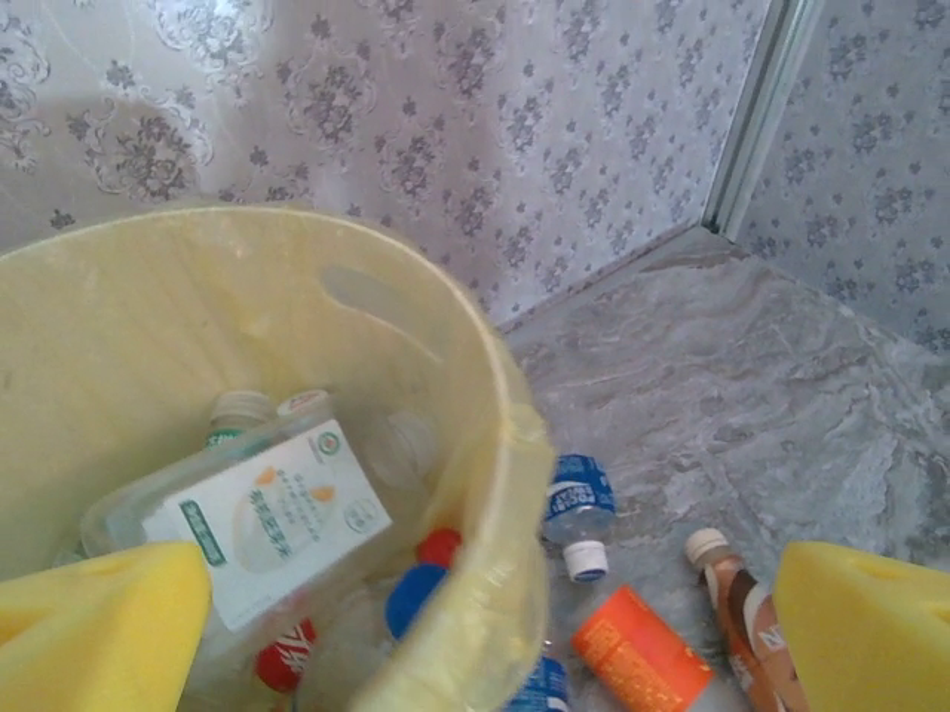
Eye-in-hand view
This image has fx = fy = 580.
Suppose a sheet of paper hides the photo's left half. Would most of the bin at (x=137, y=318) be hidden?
yes

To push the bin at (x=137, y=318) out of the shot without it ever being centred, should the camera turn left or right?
right

